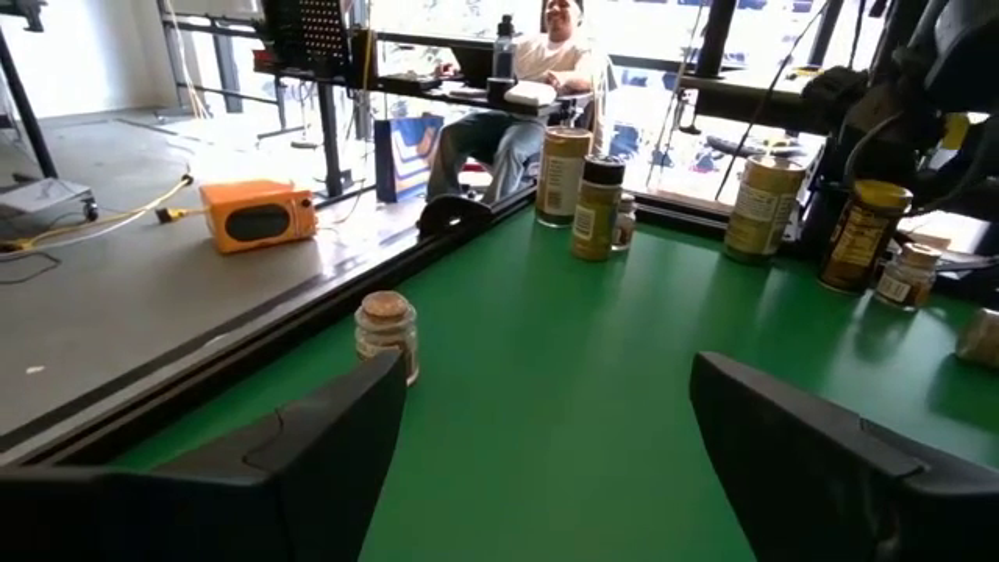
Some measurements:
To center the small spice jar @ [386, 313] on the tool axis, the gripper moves 86 millimetres to the left and 70 millimetres down.
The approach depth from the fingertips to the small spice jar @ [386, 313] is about 199 millimetres.
